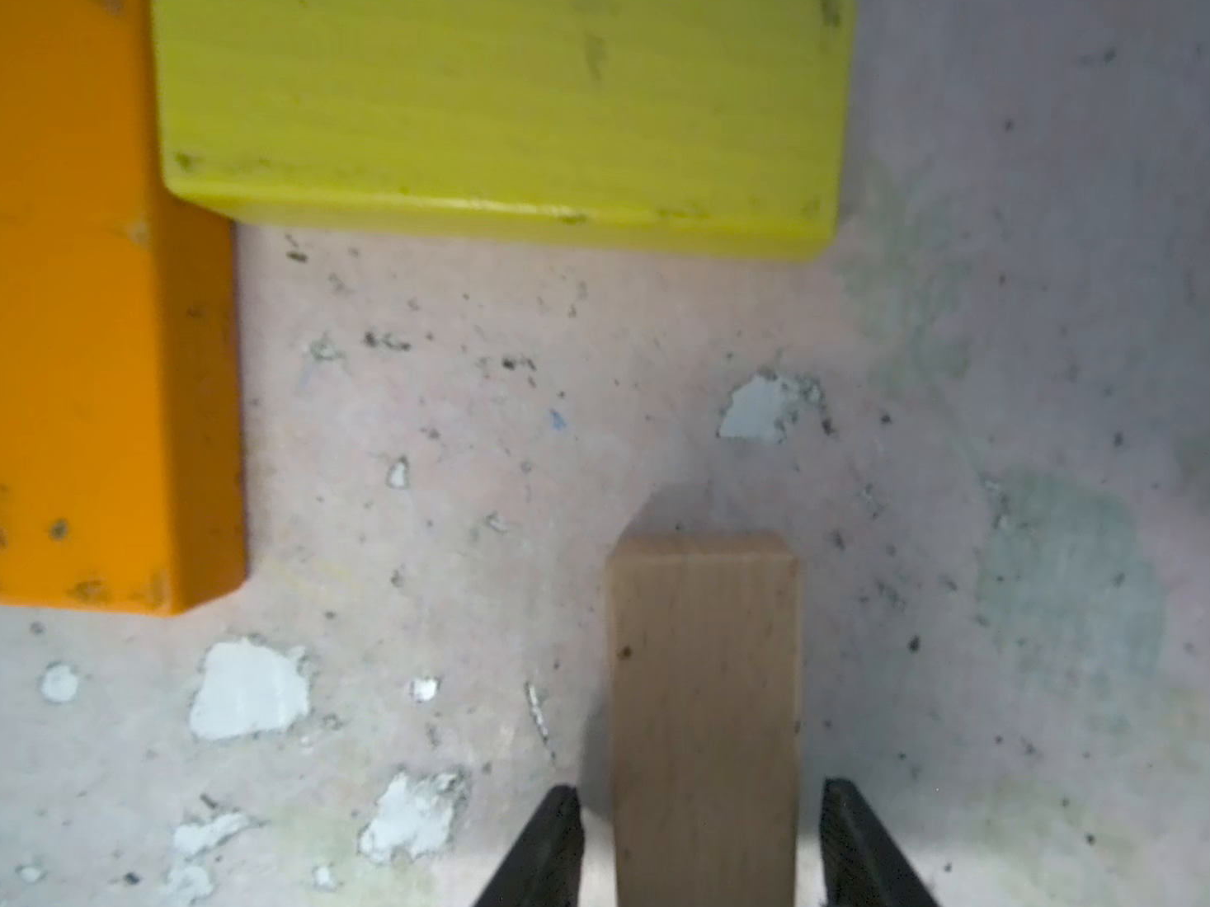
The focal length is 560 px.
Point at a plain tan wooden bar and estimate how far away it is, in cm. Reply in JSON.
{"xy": [689, 650], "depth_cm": 7.7}
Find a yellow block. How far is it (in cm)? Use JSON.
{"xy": [612, 110], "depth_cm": 7.4}
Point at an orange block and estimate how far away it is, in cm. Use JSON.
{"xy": [90, 275], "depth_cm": 7.5}
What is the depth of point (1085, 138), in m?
0.087
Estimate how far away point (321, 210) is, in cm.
7.8
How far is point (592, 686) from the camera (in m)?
0.099
